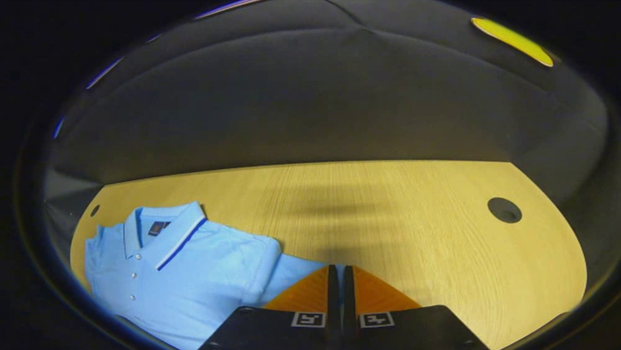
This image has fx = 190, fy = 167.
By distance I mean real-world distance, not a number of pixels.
The straight-line distance between pixel <462, 216> and pixel <392, 226> is 9.6 cm.
Pixel <489, 245> lies at a distance from pixel <210, 160> of about 45.0 cm.
The distance between the lens and pixel <401, 122> is 22.7 cm.
Looking through the camera, pixel <489, 245> is about 11.6 cm away.
Of pixel <285, 323> and pixel <401, 288>, the camera is closer to pixel <285, 323>.
The range from the camera to pixel <210, 160> is 31.5 cm.
